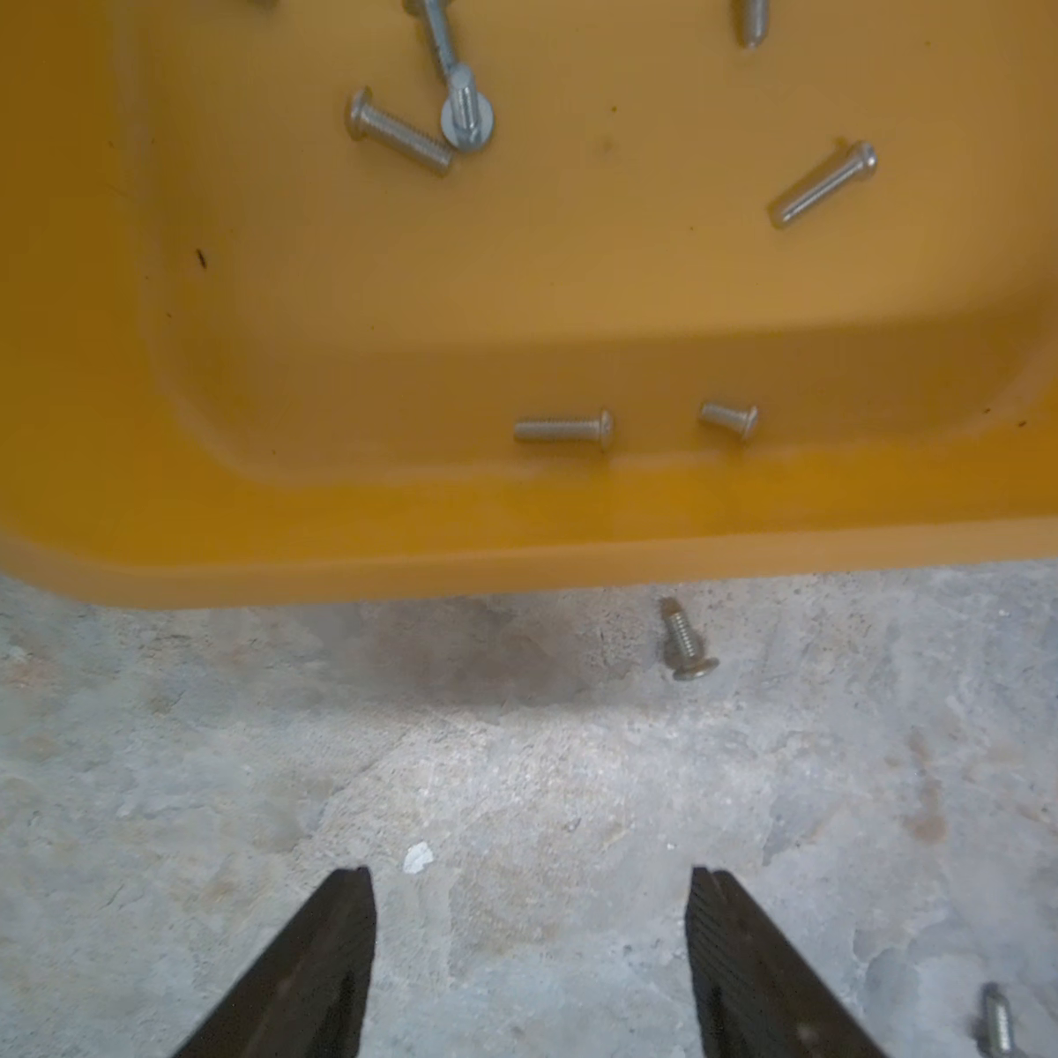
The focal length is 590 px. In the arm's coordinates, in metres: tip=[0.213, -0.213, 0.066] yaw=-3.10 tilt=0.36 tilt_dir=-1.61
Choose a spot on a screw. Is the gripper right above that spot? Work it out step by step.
Screw: pixel (853, 167)
Where the gripper would land: (528, 738)
Error right in the picture ≈ 0.071 m
Error up in the picture ≈ 0.126 m
Picture right, in the arm's axes = (cos(yaw), sin(yaw)) = (cos(-3.10), sin(-3.10)) = (-0.999, -0.042)
Picture up, in the arm's axes = (-sin(yaw), cos(yaw)) = (0.042, -0.999)
Move = error right × picture right + error up × picture up = 0.071 × (-0.999, -0.042) + 0.126 × (0.042, -0.999) = (-0.066, -0.129) m
Target = tip + move = (0.213, -0.213) + (-0.066, -0.129) = (0.147, -0.342) m
Length of the move = √((-0.066)² + (-0.129)²) = 0.145 m
Lined up (within 0.02 m)? 0.145 ≥ 0.02, so no
